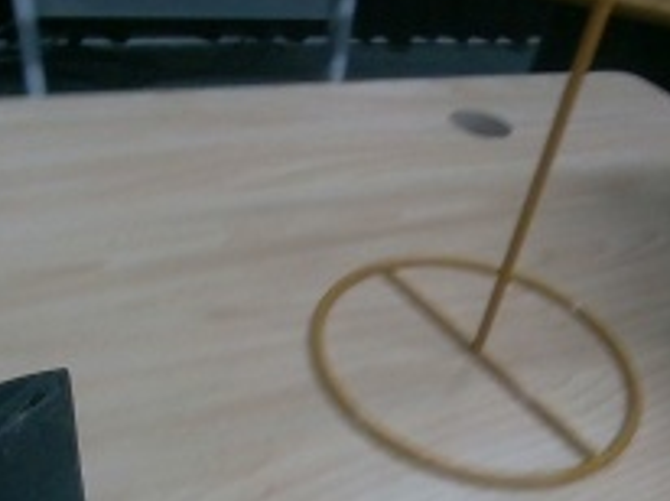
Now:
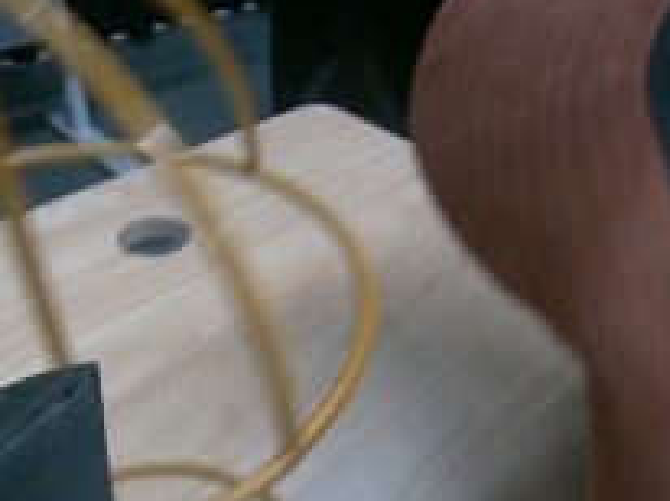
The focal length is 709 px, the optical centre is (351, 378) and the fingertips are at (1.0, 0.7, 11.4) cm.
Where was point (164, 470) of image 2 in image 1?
[490, 270]
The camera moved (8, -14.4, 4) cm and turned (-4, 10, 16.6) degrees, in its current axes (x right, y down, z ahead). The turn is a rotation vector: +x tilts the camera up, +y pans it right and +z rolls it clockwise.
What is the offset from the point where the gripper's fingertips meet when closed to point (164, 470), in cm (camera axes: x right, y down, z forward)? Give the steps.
In image 1: (490, 270)
Lens distortion: small
Corrected for the turn = (490, 270) rotated by (4, -10, -16.6) degrees = (324, 204)
Disparity in y = 204 - 470 = -266 px
Pixels from centre = 204 - 378 = -174 px
Depth = (focal length * move down - pixels from centre * move ahead) / disparity = (709 * (-14.4) - (-174) * 4) / (-266) = (-10209.6 - (-696)) / (-266) = -9513.6 / (-266) = 35.8 cm
Right of the camera = (x - centre x) * depth / focal length = (164 - 351) * 35.8 / 709 = -9.4 cm
Down from the camera = (y - centre y) * depth / focal length = (470 - 378) * 35.8 / 709 = 4.6 cm
Offset = (right, down, depth) - fingertips = (-9.4, 4.6, 35.8) - (1.0, 0.7, 11.4) = (-10.4, 3.9, 24.4) cm
Would closing now pinch that exact spot? no
